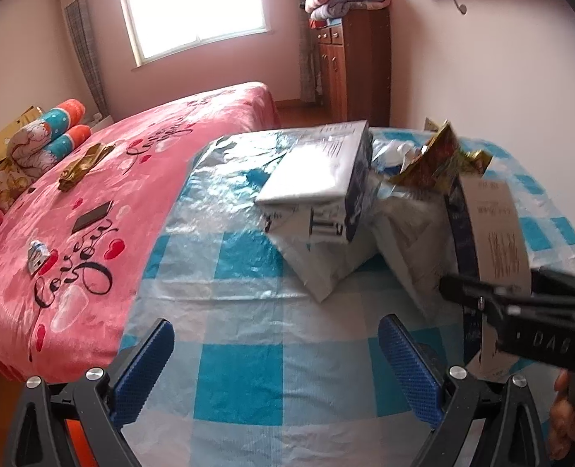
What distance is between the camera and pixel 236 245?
0.743ft

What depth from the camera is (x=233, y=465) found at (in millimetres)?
99

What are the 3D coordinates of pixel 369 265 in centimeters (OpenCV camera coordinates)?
(6.7, 2.6, 19.9)

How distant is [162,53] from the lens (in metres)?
1.957

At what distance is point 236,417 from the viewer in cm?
12.3

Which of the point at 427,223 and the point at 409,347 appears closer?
the point at 409,347

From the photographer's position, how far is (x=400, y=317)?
16.3cm

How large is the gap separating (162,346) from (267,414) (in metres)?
0.080

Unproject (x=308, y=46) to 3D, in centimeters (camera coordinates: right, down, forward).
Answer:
(21.9, -178.2, 194.0)

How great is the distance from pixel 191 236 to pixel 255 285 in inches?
3.61

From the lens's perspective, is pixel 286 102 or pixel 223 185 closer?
pixel 223 185

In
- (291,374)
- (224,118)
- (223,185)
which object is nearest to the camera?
(291,374)

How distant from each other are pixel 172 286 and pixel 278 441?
5.84 inches

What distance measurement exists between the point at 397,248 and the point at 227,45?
270.5 centimetres

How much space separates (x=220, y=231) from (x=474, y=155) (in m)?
0.246

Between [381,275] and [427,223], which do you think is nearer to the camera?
[427,223]

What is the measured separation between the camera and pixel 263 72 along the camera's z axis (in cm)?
219.7

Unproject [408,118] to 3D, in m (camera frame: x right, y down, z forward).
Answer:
(0.700, -0.669, 1.236)

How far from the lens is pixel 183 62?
202.8cm

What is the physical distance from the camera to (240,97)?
1086mm

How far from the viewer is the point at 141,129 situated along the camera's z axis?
1037 mm

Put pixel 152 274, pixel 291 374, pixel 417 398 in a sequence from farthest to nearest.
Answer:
pixel 152 274 → pixel 291 374 → pixel 417 398

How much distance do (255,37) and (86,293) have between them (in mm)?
2600
